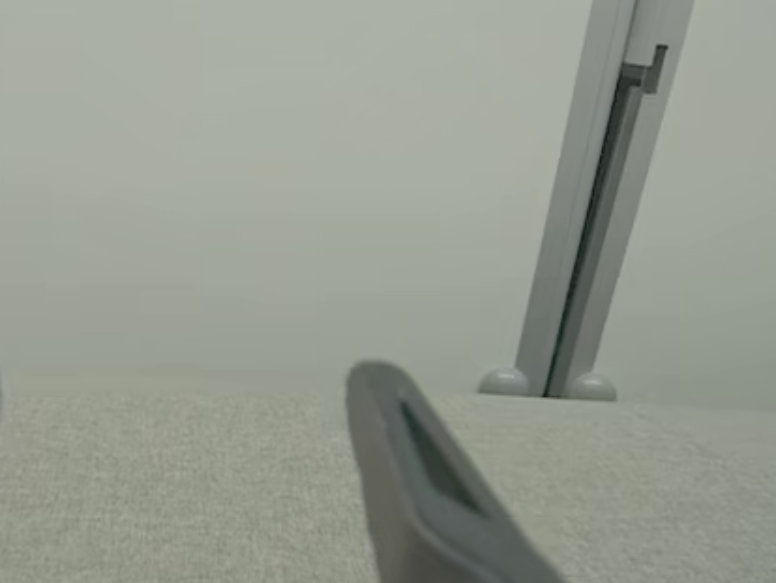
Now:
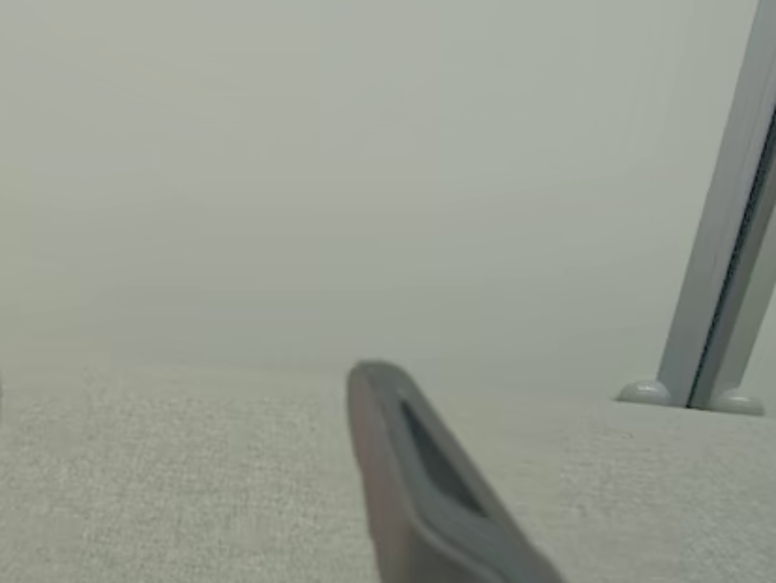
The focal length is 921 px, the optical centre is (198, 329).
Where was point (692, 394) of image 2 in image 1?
[549, 381]
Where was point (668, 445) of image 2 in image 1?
[503, 434]
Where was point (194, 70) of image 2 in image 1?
[49, 72]
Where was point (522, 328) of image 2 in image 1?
[386, 322]
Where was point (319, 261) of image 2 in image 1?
[186, 262]
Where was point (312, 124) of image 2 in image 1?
[171, 125]
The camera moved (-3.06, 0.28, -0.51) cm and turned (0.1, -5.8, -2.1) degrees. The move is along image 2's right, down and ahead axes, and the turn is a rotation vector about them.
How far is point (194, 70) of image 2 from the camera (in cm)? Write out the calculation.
Match in image 1: (49, 72)
Lens distortion: small
Without the rotation = (49, 72) rotated by (-0.1, 5.8, 2.1) degrees = (153, 73)
Parallax in x = 153 - 194 = -41 px
Pixels from centre = 153 - 198 = -45 px
Depth = (focal length × move right - pixels from centre × move ahead) / parallax = (921 × (-3.06) - (-45) × (-0.51)) / (-41) = (-2818.26 - 22.95) / (-41) = -2841.21 / (-41) = 69.3 cm
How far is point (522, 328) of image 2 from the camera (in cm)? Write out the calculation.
Match in image 1: (386, 322)
Lens distortion: small
Without the rotation = (386, 322) rotated by (-0.1, 5.8, 2.1) degrees = (486, 332)
Parallax in x = 486 - 522 = -36 px
Pixels from centre = 486 - 198 = 288 px
Depth = (focal length × move right - pixels from centre × move ahead) / parallax = (921 × (-3.06) - 288 × (-0.51)) / (-36) = (-2818.26 - (-146.88)) / (-36) = -2671.38 / (-36) = 74.2 cm
